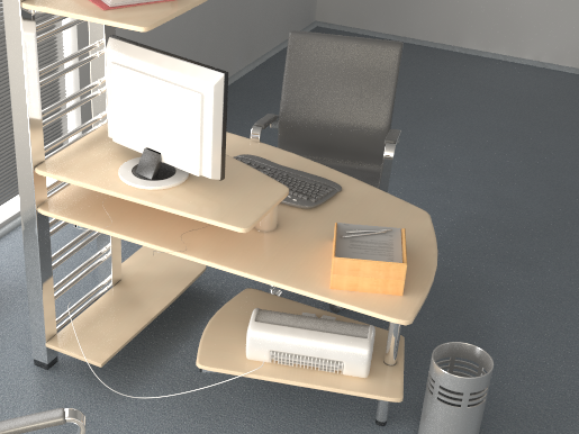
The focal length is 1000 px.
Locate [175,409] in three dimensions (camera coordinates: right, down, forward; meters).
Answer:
(-0.43, 0.73, 3.70)

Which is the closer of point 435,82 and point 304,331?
point 304,331

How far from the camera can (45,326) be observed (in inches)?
148

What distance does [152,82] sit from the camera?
10.8ft

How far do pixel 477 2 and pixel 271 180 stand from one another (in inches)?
168

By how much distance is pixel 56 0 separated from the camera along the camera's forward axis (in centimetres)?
318

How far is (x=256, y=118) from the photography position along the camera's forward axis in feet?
20.3

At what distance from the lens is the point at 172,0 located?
10.6 feet

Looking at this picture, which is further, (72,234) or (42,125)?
(72,234)

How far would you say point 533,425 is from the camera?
3.78 m

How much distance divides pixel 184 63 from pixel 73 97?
0.59 m

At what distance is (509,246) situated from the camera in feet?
16.3

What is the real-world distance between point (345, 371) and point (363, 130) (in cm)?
127

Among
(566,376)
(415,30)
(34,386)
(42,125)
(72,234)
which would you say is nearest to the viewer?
(42,125)

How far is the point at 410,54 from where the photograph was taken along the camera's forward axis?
7.34 meters

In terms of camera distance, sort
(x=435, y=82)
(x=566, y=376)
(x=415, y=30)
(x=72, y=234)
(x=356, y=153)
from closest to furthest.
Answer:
(x=566, y=376) → (x=356, y=153) → (x=72, y=234) → (x=435, y=82) → (x=415, y=30)

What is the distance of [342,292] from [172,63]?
36.3 inches

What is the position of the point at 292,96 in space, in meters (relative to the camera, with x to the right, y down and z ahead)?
(0.01, -0.52, 4.39)

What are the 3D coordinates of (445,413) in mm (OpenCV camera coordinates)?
(538, 680, 3492)

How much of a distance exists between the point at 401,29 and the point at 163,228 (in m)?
4.56

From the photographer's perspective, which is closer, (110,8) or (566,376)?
(110,8)

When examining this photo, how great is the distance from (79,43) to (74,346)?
6.07 ft

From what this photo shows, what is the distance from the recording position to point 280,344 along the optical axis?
3.46 m
